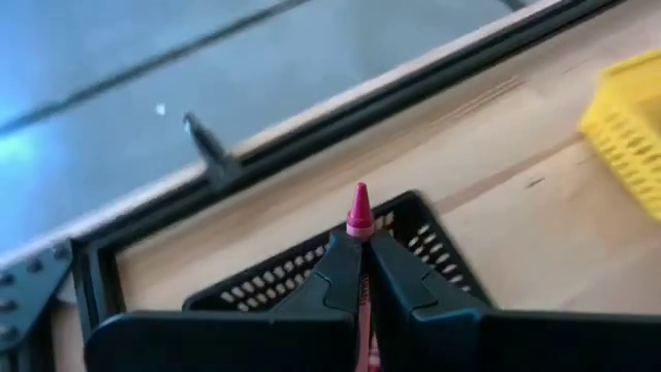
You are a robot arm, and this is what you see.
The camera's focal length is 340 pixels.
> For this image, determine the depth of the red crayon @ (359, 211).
9.7 centimeters
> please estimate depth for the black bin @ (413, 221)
21.0 centimeters
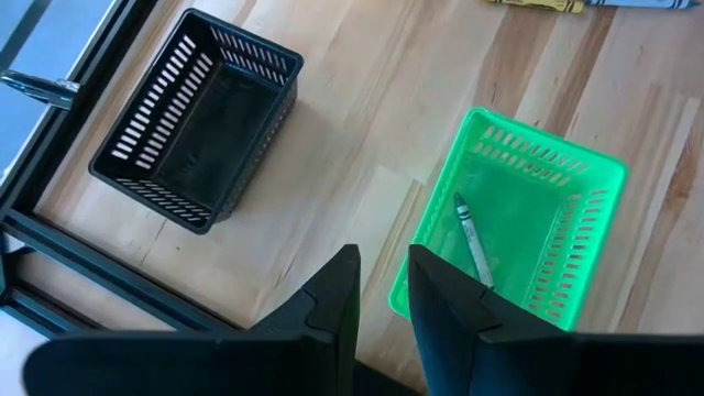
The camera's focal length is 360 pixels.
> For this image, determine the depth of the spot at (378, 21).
33.1 centimeters
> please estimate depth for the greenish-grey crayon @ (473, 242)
28.2 centimeters
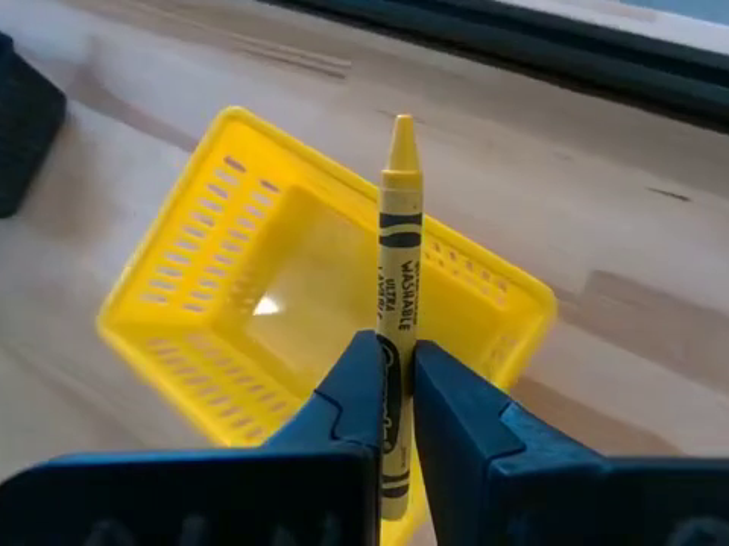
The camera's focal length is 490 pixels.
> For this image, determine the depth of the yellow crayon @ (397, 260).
9.4 centimeters
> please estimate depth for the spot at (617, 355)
19.9 centimeters
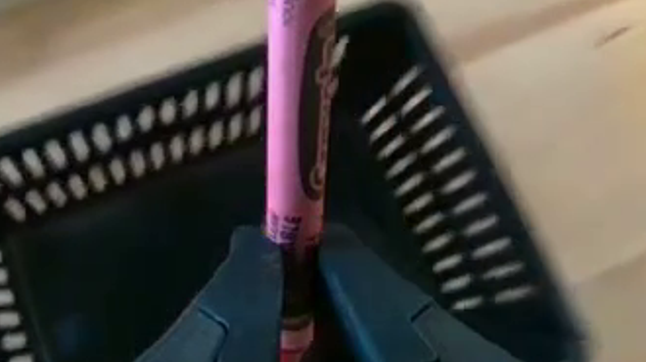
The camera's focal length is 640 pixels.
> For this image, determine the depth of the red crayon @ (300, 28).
7.5 centimeters
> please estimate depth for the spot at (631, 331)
23.3 centimeters
